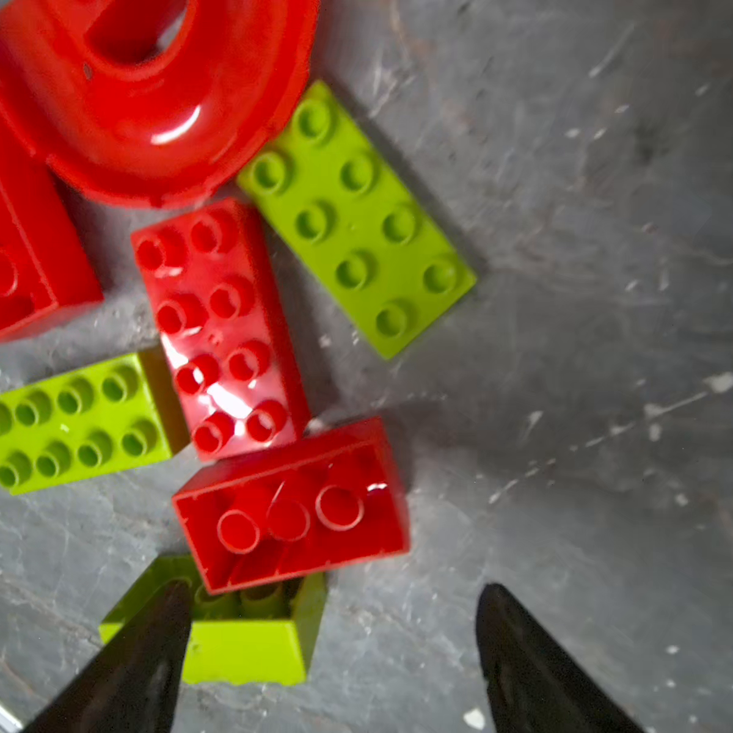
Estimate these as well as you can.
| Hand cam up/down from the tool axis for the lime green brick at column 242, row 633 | down |
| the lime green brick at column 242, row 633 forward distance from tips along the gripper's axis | 1.4 centimeters |
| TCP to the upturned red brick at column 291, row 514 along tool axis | 2.8 centimeters |
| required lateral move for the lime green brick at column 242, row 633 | left |
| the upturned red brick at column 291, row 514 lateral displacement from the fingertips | 1.2 centimeters to the left |
